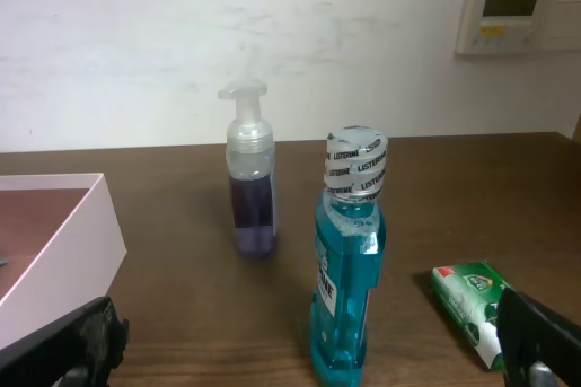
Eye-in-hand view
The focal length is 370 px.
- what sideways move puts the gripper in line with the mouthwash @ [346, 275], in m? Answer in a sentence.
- In the left-right direction, the mouthwash @ [346, 275] is displaced from the claw by 0.029 meters right.
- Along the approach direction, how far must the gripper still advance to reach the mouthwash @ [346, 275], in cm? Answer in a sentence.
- Looking down the gripper's axis, the fingertips are behind the mouthwash @ [346, 275] by 8.6 centimeters.
